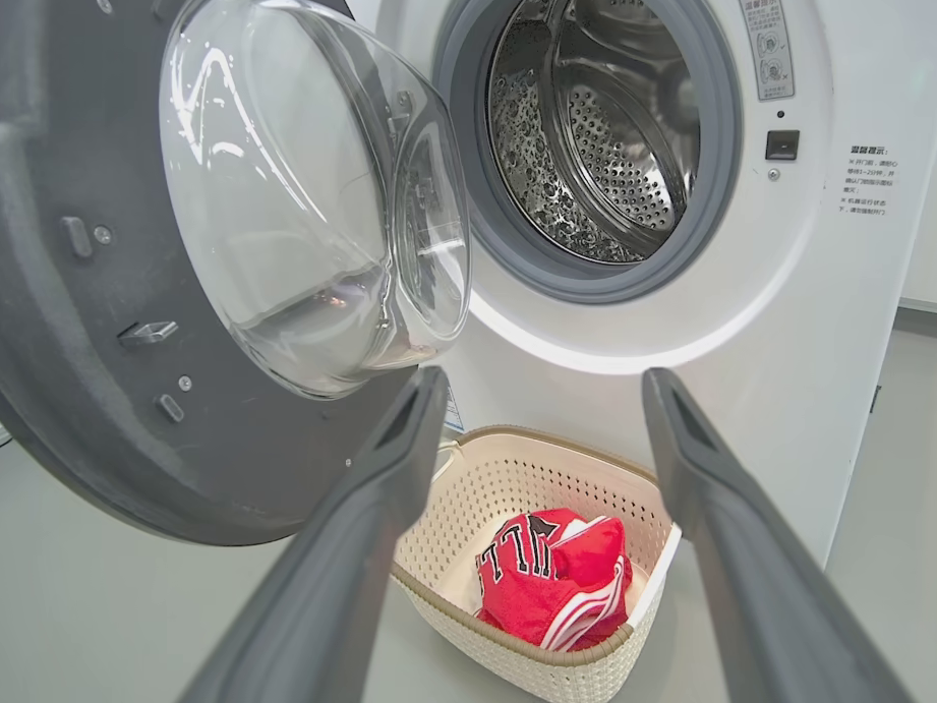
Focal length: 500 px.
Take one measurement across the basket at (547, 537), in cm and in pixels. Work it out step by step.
Real size ≈ 25.5 cm
Edge pixels: (484, 665), (592, 449)
Size in the image = √((592 - 484)² + (665 - 449)²) = 241 px
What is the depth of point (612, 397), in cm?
57.7
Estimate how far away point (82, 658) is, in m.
0.608
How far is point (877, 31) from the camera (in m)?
0.294
